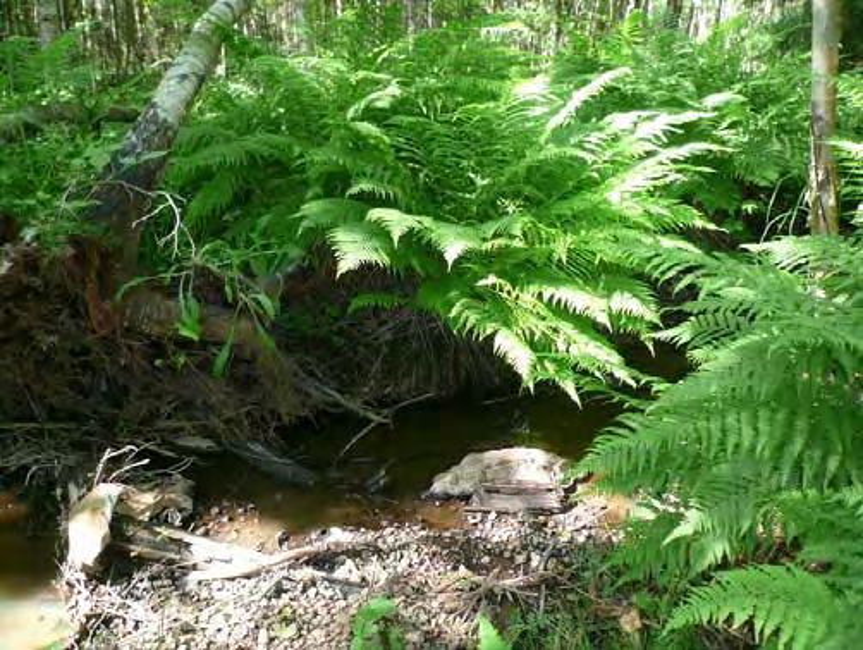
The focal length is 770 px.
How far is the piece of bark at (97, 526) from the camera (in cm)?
297.1
